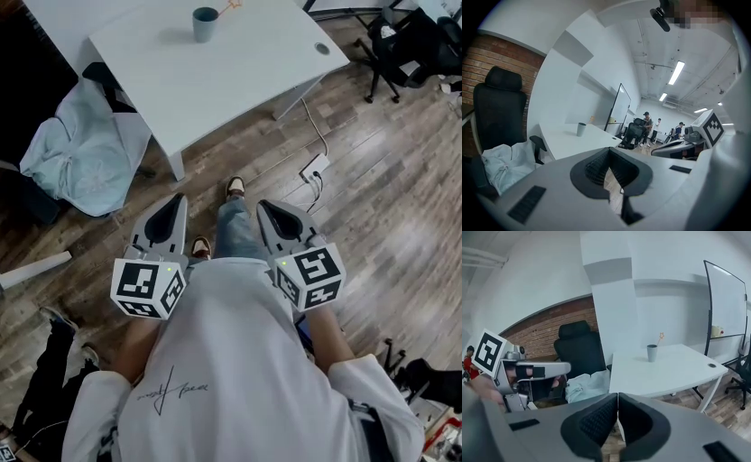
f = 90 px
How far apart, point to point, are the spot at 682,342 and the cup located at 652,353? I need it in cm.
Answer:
81.5 cm
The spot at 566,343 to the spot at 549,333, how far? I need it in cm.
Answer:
52.6 cm
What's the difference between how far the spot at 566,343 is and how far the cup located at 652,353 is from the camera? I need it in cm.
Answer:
37.4 cm
